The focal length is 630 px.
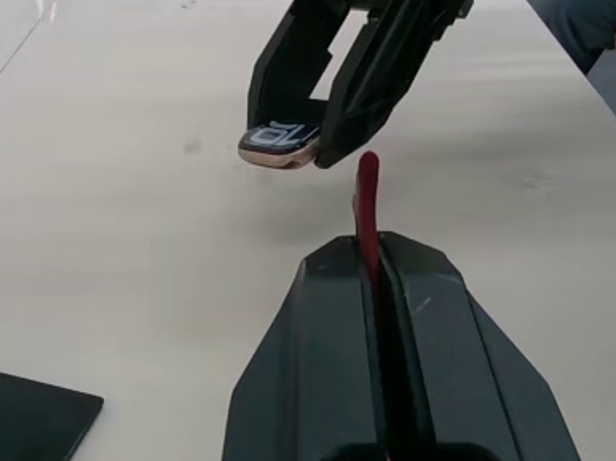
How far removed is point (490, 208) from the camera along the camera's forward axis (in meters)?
0.302

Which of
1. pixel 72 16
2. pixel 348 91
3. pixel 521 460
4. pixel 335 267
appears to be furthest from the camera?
pixel 72 16

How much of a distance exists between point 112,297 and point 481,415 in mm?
234

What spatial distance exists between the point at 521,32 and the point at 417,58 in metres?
0.259

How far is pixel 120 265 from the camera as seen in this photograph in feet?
0.944

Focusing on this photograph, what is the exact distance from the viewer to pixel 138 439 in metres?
0.223

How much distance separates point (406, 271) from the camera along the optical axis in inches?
3.10

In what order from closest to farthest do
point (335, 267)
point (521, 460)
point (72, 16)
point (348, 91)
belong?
point (521, 460) < point (335, 267) < point (348, 91) < point (72, 16)

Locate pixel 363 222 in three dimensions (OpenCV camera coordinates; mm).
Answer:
(8, -1, 90)

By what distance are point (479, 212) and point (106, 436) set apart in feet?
0.613

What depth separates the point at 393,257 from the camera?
0.083m

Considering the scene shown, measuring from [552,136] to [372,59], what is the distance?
0.557 ft

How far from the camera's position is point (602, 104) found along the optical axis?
0.377m

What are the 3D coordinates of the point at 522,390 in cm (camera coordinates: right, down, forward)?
(2.2, 1.7, 6.6)

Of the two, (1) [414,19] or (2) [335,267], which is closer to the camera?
(2) [335,267]

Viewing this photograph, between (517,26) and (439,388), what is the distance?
46.2cm

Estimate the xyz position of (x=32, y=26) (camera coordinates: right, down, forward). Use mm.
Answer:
(-225, -167, 510)

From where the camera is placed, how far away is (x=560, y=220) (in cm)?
29.5

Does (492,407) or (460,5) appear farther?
(460,5)

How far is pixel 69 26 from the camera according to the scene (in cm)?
50.7

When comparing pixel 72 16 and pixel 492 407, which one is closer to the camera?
pixel 492 407

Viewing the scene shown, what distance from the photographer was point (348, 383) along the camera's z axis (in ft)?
0.212
